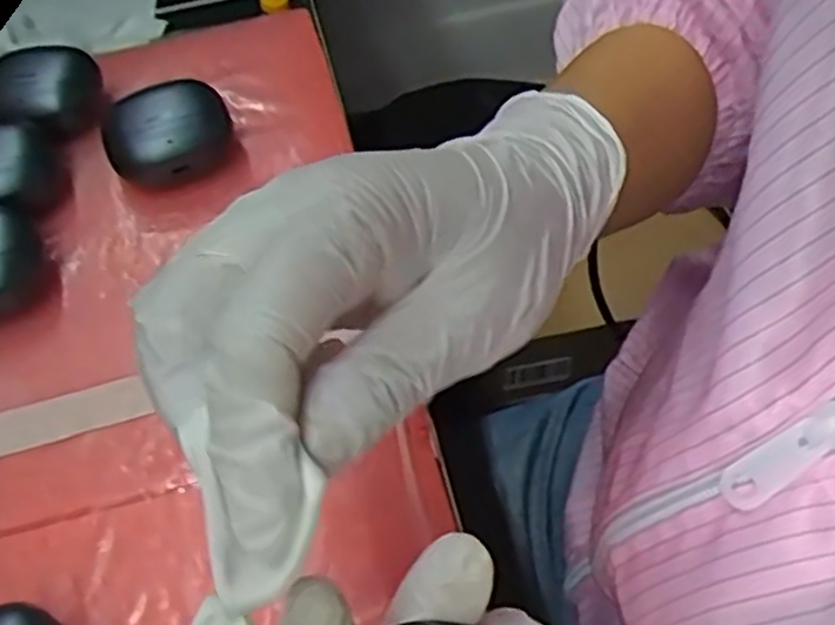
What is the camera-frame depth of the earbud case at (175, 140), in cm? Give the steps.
Edges: (101, 133), (233, 133)
True size parallel to the image plane ≈ 5.9 cm
Apparent size = 233 - 101 = 132 px
Focal length ≈ 830 px
Distance from the camera = focal length * true size / apparent size = 830 * 5.9 / 132 = 37.1 cm
